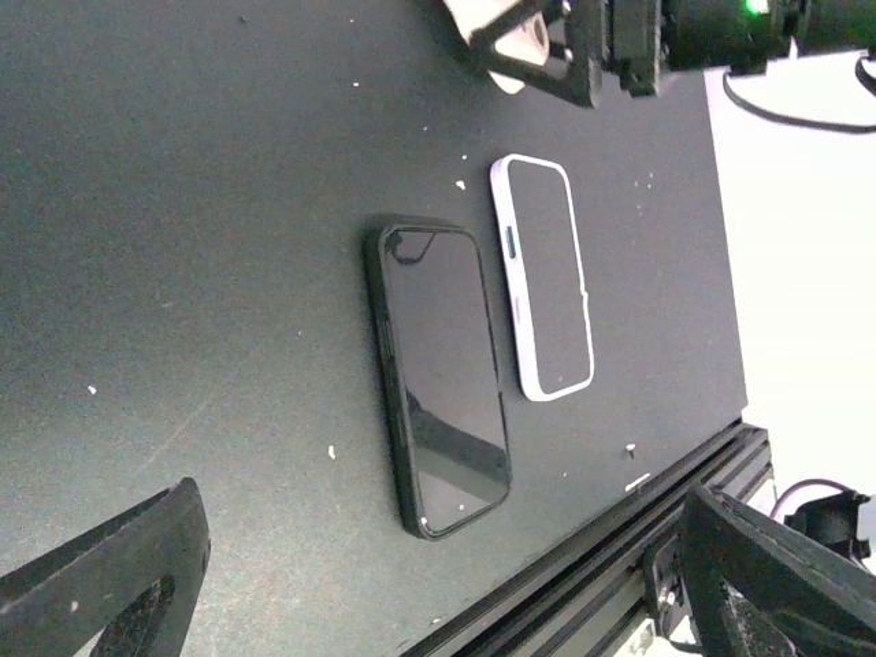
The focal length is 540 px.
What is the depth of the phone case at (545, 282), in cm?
33.8
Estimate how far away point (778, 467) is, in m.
0.71
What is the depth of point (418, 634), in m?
0.25
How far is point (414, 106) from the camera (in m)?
0.28
